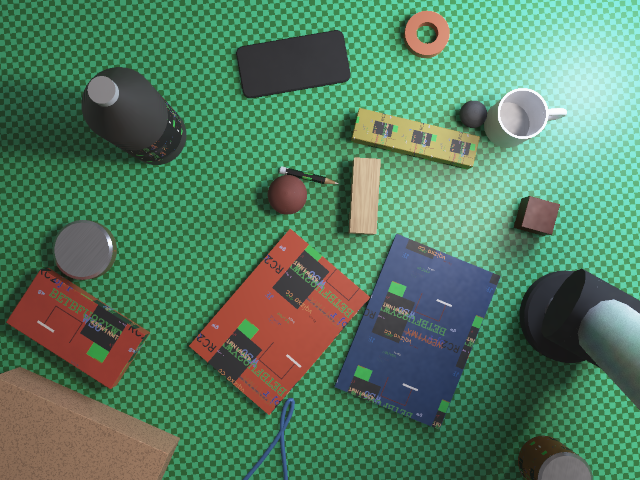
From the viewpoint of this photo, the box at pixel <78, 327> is 1131 mm away.
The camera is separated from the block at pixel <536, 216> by 1137 mm.
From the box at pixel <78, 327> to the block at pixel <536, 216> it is 665 mm.
